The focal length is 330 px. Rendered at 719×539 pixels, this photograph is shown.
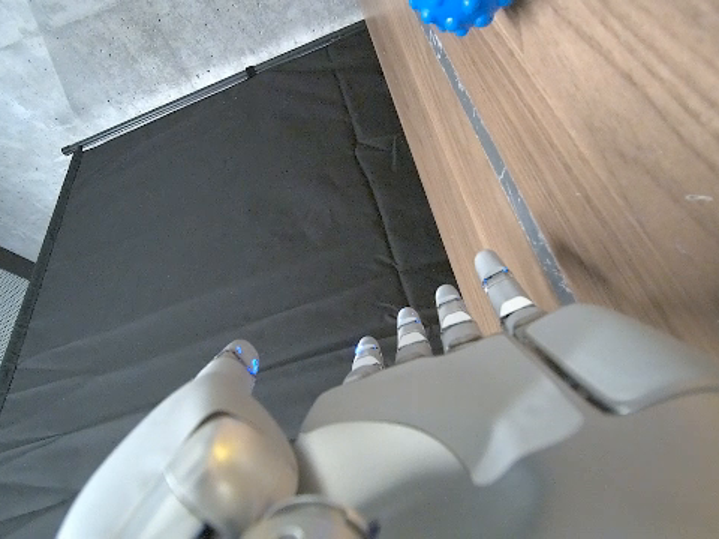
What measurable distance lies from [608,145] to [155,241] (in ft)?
2.609

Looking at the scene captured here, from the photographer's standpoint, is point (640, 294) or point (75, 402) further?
point (75, 402)

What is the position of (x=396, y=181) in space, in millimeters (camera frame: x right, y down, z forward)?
(73, -160, 668)

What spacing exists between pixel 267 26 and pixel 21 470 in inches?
39.43

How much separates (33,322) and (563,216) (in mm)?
930

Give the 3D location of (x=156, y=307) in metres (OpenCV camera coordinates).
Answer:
(-0.389, 0.068, 0.634)

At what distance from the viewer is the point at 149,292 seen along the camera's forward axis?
654 mm

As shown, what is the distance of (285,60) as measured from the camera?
934 mm

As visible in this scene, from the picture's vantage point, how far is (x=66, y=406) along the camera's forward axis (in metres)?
0.567

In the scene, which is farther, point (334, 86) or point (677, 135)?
point (334, 86)

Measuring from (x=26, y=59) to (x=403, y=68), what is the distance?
3.209ft

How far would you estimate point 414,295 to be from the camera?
548 mm

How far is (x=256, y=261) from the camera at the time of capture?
2.100 feet

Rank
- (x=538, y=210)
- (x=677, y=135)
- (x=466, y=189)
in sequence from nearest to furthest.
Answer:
(x=677, y=135) < (x=538, y=210) < (x=466, y=189)

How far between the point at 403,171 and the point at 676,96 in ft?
1.916

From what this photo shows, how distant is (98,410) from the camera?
0.552 m

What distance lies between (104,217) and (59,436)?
460mm

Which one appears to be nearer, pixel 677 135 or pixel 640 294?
pixel 677 135

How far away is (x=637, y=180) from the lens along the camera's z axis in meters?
0.131

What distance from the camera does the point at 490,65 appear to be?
22.9 cm

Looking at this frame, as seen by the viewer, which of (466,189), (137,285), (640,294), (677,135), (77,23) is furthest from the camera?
(77,23)

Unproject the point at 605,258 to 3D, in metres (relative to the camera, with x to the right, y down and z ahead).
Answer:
(0.117, -0.005, 0.159)

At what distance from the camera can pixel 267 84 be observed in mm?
903
